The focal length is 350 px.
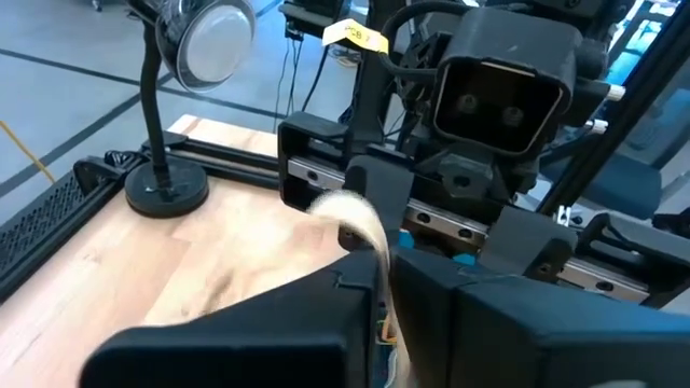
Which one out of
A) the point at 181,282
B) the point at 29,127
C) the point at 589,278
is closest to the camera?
the point at 589,278

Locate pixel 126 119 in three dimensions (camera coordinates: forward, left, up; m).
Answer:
(2.148, 1.372, 0.488)

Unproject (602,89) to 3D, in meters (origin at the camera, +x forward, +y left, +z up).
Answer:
(0.140, -0.103, 0.044)

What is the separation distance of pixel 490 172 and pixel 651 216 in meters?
1.664

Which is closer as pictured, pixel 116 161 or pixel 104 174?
pixel 104 174

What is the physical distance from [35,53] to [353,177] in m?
3.482

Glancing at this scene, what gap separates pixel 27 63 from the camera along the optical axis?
243.1 centimetres

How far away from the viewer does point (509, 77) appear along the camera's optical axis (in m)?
0.132

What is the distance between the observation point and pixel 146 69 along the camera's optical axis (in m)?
0.476

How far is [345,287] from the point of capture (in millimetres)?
61

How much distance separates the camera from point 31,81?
226.9cm

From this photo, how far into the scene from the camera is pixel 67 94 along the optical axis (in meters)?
2.234

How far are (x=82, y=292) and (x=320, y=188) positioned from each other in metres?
0.413

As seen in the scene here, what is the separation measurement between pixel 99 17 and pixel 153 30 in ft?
12.606

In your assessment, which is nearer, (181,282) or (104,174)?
(181,282)

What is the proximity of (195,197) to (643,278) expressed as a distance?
558 millimetres

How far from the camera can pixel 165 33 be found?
14.95 inches

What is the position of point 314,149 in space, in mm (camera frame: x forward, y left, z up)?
(189, 18, 26)

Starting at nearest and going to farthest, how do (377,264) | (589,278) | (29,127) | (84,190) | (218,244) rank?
(377,264) < (589,278) < (218,244) < (84,190) < (29,127)

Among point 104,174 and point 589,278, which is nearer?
point 589,278

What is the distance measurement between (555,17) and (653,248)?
115mm

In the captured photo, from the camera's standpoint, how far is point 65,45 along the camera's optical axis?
8.915 feet

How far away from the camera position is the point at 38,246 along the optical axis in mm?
452
